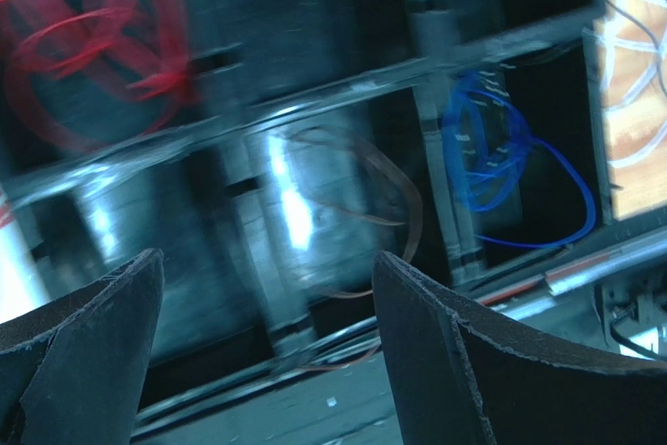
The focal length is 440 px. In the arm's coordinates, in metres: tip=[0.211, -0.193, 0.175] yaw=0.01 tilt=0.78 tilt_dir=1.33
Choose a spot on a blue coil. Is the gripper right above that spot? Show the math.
Blue coil: at (497, 169)
Where the gripper would land: (228, 220)
Offset right in the image ~ 0.230 m
Offset up in the image ~ 0.027 m
Image right, in the arm's axes = (cos(yaw), sin(yaw)) = (cos(0.01), sin(0.01)) = (1.000, 0.010)
Image up, in the arm's axes = (-sin(yaw), cos(yaw)) = (-0.010, 1.000)
Move = offset right * image right + offset up * image up = 0.230 * (1.000, 0.010) + 0.027 * (-0.010, 1.000) = (0.230, 0.029) m
Target = tip + move = (0.211, -0.193) + (0.230, 0.029) = (0.441, -0.164) m
Distance to move = sqrt(0.230**2 + 0.029**2) = 0.232 m
Lined up (within 0.02 m)? 0.232 >= 0.02, so no
